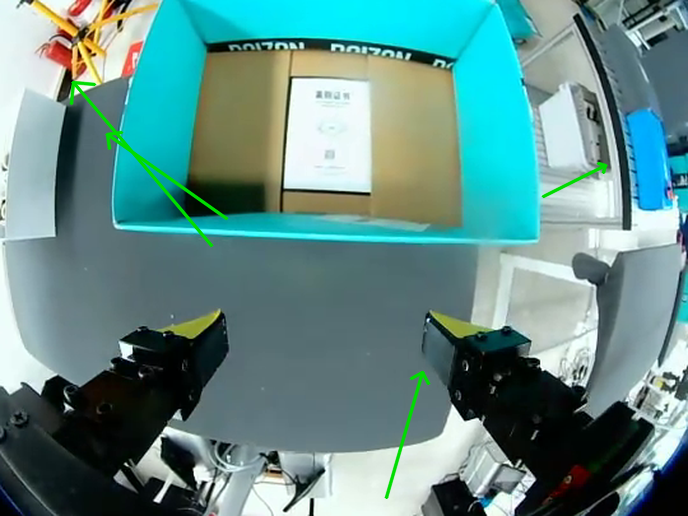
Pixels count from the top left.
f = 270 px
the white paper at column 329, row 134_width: 111 mm.
